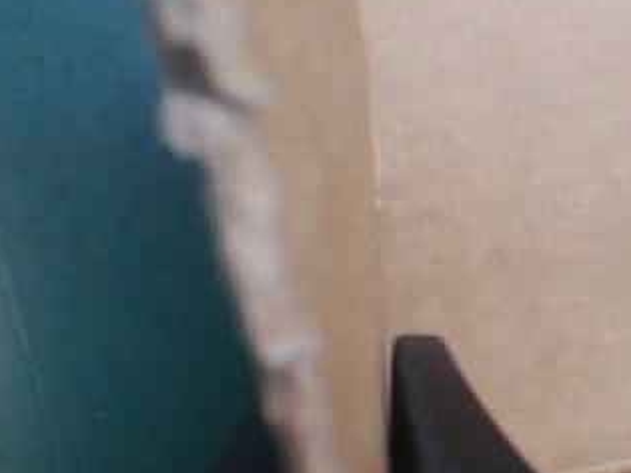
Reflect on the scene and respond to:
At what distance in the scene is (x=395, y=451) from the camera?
104 millimetres

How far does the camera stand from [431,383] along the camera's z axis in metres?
0.103

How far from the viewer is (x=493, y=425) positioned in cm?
9.6

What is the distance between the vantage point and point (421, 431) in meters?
0.094
